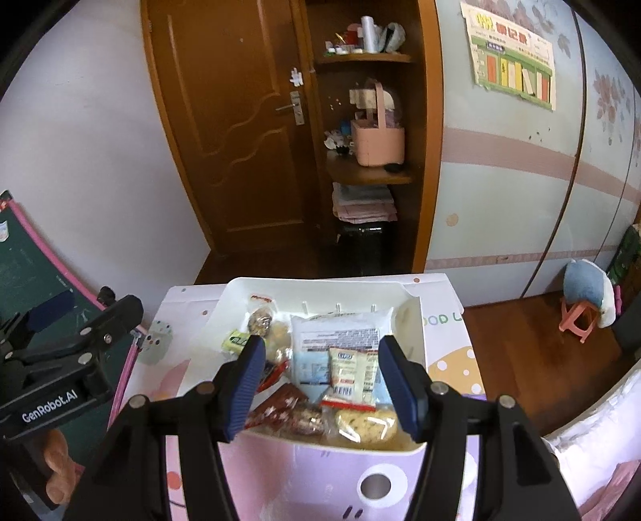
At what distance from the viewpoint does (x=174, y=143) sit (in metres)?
1.109

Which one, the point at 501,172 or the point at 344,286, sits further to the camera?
the point at 501,172

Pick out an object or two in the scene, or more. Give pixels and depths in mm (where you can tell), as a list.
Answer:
- big white packet [341, 327]: 320 mm
- pale blue packet [307, 367]: 314 mm
- small white sachet [353, 375]: 284 mm
- pink stool [577, 317]

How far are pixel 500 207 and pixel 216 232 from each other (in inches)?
65.89

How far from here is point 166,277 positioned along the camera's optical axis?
1170 millimetres

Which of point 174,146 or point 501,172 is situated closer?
point 501,172

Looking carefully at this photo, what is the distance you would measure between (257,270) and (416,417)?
1548 millimetres

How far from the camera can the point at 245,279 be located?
407 millimetres

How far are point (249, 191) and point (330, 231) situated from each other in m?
0.573

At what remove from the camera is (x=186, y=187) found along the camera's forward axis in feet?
4.331

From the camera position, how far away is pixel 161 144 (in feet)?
3.398

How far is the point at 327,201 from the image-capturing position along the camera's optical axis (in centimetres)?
141.4

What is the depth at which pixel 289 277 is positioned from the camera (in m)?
1.478

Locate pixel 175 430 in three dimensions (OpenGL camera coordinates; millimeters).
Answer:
(-53, -56, -64)

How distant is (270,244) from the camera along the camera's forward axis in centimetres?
166.3

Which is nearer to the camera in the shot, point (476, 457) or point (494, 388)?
point (476, 457)

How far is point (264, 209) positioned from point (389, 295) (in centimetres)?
128.0

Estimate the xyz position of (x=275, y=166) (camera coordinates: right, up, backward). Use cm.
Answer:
(-26.0, 62.6, -128.0)
